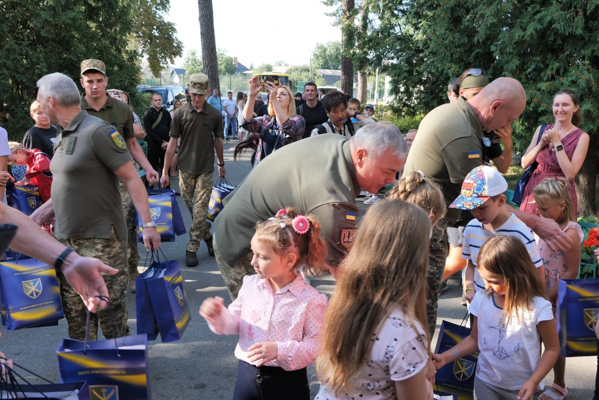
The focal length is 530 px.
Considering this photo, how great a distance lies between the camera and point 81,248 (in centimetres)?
362

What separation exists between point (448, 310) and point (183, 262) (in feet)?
11.0

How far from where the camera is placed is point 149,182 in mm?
5414

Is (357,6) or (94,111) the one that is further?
(357,6)

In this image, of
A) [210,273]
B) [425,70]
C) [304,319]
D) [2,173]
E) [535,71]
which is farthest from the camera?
[425,70]

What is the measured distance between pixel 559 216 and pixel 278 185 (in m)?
2.30

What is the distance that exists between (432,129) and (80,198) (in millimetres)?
2412

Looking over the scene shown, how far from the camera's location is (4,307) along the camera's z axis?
3.96 meters

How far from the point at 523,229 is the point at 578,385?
4.84 feet

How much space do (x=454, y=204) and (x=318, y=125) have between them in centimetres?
391

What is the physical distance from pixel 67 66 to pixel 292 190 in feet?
37.9

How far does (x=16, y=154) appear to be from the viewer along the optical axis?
583 centimetres

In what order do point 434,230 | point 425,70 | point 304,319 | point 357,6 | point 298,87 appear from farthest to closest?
point 298,87
point 357,6
point 425,70
point 434,230
point 304,319

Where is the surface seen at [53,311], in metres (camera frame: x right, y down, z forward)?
(-1.81, 0.82, 3.88)

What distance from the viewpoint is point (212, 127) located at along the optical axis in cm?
687

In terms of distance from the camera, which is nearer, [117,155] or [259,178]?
[259,178]

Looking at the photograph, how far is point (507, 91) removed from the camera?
3.57 m

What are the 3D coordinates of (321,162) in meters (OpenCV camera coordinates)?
(0.11, -0.18, 2.57)

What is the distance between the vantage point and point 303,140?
2865 mm

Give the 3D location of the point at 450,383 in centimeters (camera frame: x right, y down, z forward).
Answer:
(93, 112, 324)

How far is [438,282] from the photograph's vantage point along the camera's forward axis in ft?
11.4

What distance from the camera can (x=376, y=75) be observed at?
50.5 feet

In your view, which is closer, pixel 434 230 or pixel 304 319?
pixel 304 319
